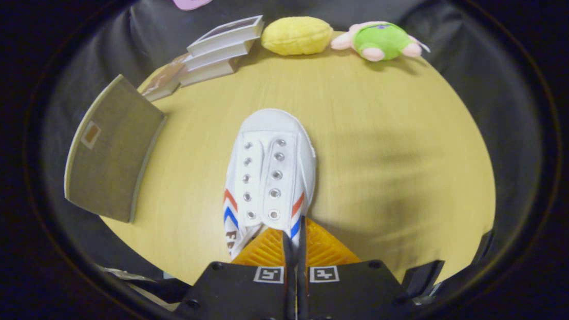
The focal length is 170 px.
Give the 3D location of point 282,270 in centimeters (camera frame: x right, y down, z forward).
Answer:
(-0.3, 6.6, 7.0)

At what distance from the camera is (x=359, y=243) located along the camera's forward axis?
15.6 centimetres

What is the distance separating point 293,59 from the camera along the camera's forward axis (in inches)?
12.59

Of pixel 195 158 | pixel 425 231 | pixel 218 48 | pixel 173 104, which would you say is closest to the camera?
pixel 425 231

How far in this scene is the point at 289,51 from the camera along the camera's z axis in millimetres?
299

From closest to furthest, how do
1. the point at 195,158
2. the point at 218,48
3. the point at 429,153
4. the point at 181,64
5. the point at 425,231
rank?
the point at 425,231 < the point at 429,153 < the point at 195,158 < the point at 218,48 < the point at 181,64

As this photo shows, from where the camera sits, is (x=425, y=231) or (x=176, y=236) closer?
(x=425, y=231)

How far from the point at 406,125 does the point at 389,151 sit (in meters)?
0.07

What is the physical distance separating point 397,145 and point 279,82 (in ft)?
0.79

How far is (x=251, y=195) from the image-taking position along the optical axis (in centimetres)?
14.5

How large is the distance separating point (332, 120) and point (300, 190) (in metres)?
0.14

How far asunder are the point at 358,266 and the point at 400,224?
0.13 metres

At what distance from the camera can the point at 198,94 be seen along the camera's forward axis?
0.33 meters

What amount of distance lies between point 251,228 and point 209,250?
0.11 metres

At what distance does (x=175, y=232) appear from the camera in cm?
19.9

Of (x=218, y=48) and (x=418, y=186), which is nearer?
(x=418, y=186)

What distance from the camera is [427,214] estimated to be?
0.15m

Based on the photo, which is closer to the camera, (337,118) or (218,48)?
(337,118)

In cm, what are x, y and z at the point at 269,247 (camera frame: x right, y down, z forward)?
(-1.2, 7.1, 10.4)

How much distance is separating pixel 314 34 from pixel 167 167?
1.357ft

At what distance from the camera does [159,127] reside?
0.29m

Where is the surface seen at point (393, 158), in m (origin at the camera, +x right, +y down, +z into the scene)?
(0.140, -0.002, 0.186)

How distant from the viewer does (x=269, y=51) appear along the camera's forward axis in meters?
0.36
